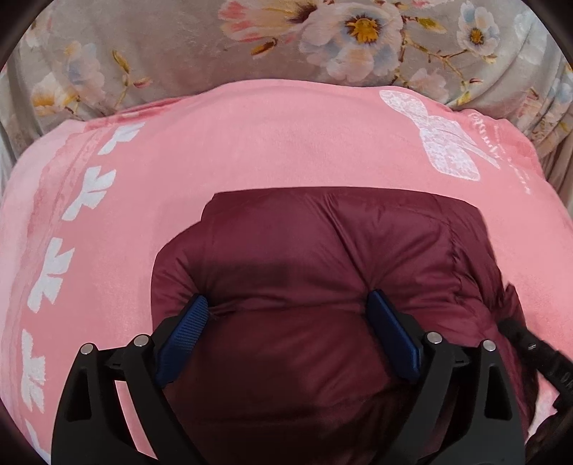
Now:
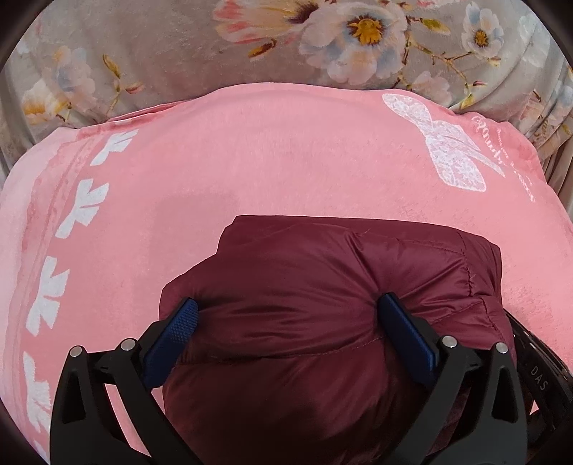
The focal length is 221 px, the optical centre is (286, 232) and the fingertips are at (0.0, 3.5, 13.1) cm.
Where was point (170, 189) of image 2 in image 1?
[175, 174]
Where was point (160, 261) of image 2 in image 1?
[162, 236]
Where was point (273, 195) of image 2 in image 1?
[274, 178]
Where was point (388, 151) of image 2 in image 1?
[385, 141]
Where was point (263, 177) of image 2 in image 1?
[265, 163]
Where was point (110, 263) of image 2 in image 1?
[114, 241]
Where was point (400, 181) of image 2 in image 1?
[395, 168]
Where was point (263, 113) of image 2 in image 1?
[264, 107]
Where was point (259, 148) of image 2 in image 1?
[262, 137]
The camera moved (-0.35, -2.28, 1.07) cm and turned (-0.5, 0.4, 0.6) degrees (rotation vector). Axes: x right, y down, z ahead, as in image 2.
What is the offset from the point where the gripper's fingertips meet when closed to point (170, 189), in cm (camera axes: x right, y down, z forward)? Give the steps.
Same point in image 1: (175, 174)
Lens distortion: too large to triangulate
Depth ≈ 23.5 cm
Right of the camera ≈ -13.9 cm
Down from the camera ≈ -5.1 cm
From the fingertips = (right, down, depth) − fingertips = (-13.9, -5.1, 23.5) − (0.0, 3.5, 13.1) = (-13.9, -8.6, 10.4) cm
Between the fingers? no
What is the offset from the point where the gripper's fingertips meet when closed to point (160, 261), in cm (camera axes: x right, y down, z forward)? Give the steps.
Same point in image 1: (162, 236)
Lens distortion: too large to triangulate
Depth ≈ 18.0 cm
Right of the camera ≈ -11.7 cm
Down from the camera ≈ 2.7 cm
From the fingertips = (right, down, depth) − fingertips = (-11.7, 2.7, 18.0) − (0.0, 3.5, 13.1) = (-11.7, -0.8, 4.9) cm
Between the fingers? no
